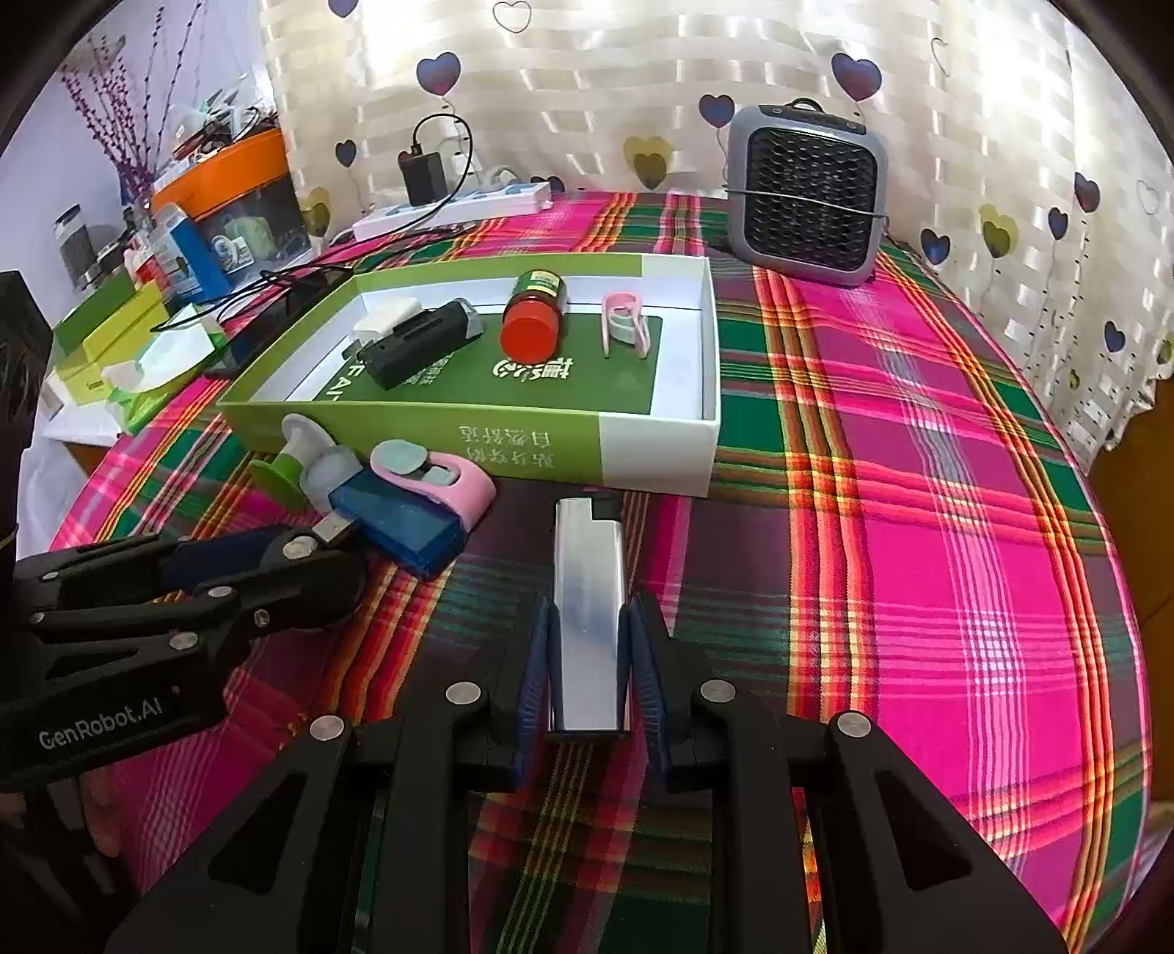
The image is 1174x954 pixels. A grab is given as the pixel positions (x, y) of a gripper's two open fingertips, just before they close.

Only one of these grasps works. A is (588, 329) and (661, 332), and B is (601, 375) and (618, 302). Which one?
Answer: A

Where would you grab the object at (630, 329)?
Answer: [[583, 337], [666, 335]]

